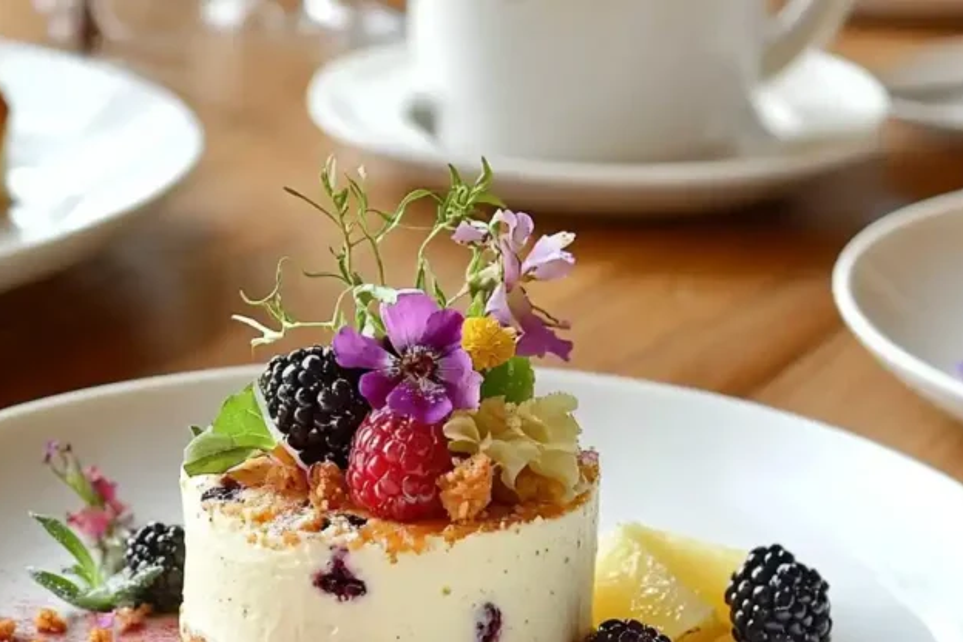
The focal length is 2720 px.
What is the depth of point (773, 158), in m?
0.748
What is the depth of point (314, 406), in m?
0.452
